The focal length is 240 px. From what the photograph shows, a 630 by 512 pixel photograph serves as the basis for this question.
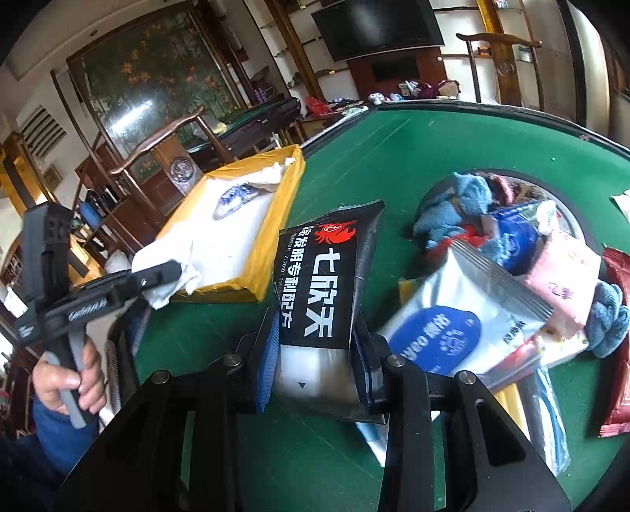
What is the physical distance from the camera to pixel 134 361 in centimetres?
24.8

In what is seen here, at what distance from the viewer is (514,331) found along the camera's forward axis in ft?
0.290

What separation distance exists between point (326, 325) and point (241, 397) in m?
0.049

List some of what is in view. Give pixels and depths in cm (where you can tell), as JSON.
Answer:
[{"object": "green table", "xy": [394, 157], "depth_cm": 36.3}, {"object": "silver wipes pack", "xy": [461, 315], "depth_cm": 11.6}, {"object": "pink pack", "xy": [563, 283]}, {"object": "red packet", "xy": [618, 355]}, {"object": "red crab logo", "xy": [336, 232], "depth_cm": 12.0}, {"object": "blue towel", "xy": [461, 204], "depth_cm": 18.3}]

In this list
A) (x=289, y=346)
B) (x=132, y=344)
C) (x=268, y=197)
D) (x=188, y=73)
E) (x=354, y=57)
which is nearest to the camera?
(x=289, y=346)

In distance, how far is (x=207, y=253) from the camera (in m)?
0.346

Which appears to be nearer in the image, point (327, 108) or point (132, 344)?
point (132, 344)

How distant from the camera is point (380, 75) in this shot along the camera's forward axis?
1943mm

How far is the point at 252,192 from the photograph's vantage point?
1.331ft

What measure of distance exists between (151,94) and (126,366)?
3.227m

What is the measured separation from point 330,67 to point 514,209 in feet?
9.836

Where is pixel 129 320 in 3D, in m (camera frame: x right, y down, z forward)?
(-0.311, 0.105, 0.319)

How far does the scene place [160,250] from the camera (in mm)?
195

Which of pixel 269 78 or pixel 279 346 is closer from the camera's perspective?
pixel 279 346

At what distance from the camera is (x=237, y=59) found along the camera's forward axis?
97.56 inches

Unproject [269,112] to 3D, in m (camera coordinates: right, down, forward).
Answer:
(-0.338, -1.145, 1.645)

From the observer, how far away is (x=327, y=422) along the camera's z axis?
0.144 m

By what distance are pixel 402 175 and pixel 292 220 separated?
0.170 meters
